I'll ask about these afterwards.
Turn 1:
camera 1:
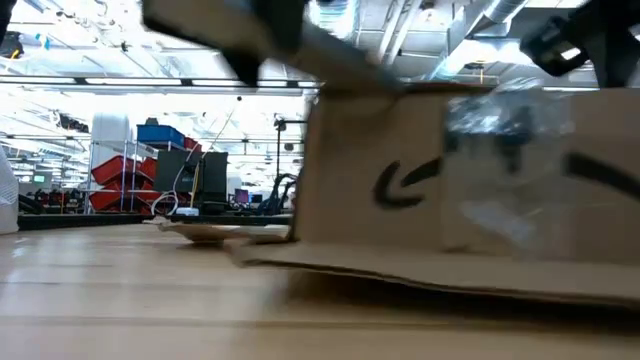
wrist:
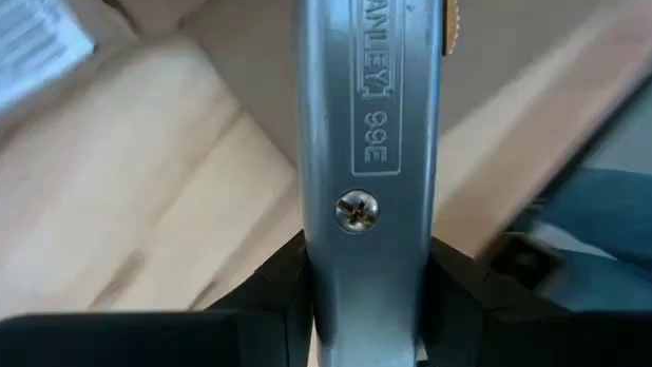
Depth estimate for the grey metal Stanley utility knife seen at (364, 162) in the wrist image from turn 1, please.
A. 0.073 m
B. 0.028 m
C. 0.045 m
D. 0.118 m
A
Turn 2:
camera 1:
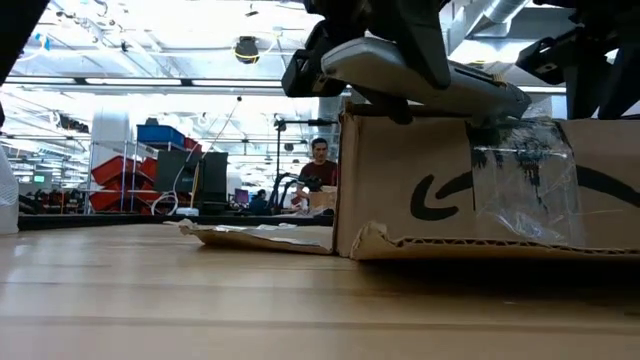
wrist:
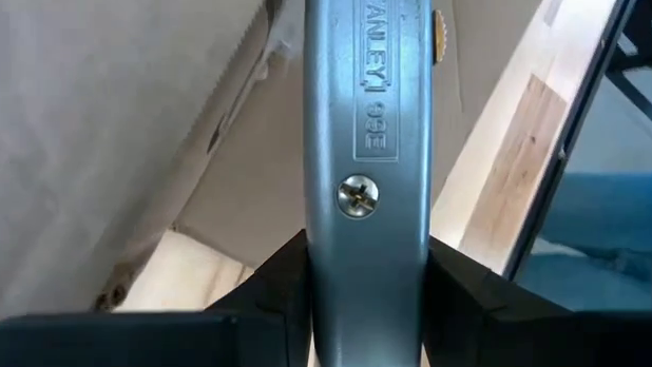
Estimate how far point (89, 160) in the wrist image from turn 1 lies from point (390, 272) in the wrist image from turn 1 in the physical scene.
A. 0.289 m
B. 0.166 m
B
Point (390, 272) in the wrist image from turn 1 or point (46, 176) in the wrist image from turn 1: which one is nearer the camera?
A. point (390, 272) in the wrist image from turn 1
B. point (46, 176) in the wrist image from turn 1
A
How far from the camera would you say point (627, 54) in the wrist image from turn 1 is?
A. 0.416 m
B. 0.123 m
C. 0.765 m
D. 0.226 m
D
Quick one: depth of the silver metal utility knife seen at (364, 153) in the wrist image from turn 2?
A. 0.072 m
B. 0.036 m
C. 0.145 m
A
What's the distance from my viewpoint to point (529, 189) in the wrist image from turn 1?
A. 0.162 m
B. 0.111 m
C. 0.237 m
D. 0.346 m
C
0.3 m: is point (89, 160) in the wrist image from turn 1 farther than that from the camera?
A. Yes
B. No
B
